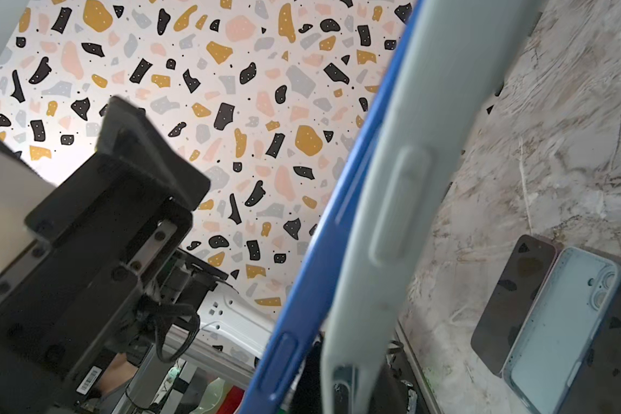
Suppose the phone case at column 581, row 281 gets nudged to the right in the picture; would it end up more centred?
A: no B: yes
A: no
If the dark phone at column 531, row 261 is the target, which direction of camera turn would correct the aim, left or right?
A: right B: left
A: right
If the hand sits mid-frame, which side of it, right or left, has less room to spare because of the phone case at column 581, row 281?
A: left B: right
B: right
